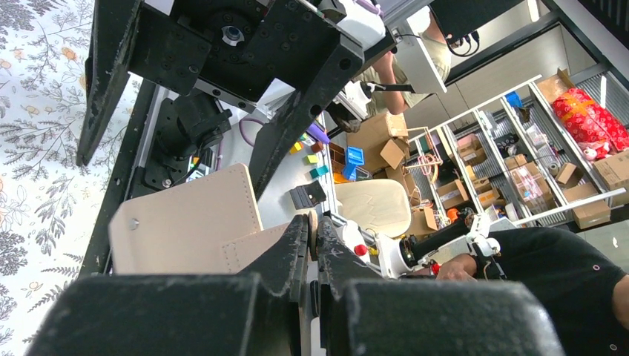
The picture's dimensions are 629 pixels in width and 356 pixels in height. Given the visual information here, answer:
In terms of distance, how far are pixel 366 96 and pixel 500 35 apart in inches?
153.77

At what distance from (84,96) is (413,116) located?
15.867 ft

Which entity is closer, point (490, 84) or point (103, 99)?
point (103, 99)

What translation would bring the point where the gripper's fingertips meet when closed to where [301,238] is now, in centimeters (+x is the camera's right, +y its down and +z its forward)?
(-0.3, 0.1, -3.8)

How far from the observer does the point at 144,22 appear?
0.595 feet

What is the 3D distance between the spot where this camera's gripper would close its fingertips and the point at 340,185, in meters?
1.539

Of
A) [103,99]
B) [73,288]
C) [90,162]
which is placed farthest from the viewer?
[90,162]

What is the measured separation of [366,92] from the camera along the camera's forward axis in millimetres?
1477

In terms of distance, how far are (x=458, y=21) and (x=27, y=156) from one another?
93.8 cm

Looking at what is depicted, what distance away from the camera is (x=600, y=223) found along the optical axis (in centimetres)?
312.0

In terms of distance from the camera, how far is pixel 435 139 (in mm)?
4210

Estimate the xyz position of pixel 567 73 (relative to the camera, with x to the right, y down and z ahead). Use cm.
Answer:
(296.0, -127.4, 370.7)

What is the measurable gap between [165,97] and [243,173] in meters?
0.537

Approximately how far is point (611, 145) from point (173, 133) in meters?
4.059

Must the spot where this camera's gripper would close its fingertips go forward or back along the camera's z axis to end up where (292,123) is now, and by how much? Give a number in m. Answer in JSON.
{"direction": "forward", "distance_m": 0.050}

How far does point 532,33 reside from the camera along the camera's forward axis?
4070 mm

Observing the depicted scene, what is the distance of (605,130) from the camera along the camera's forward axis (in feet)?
10.283

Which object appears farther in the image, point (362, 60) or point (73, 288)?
point (362, 60)

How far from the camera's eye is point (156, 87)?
61.2 centimetres

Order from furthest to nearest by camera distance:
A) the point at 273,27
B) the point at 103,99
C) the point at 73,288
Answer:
the point at 273,27 > the point at 103,99 > the point at 73,288

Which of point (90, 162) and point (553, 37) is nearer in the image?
point (90, 162)

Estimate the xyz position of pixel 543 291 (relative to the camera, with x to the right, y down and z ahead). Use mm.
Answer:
(595, 289, 825)

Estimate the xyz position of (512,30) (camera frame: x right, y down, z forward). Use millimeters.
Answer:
(2614, -2017, 4204)

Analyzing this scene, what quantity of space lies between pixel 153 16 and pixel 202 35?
2.8 cm

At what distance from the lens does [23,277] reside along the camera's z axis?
13.65 inches

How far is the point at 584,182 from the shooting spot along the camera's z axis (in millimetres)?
3153

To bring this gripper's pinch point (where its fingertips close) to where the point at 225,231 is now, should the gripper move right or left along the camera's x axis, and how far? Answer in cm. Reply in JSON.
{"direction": "left", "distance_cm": 4.6}
